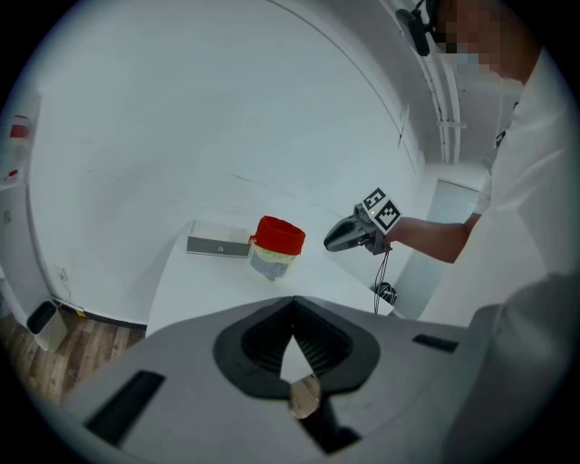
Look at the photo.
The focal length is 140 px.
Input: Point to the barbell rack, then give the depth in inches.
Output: Not found
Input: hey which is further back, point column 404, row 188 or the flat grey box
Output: point column 404, row 188
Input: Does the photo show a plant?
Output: No
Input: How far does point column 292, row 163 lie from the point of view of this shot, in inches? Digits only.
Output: 24.8
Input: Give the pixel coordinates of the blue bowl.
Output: Blue bowl not visible
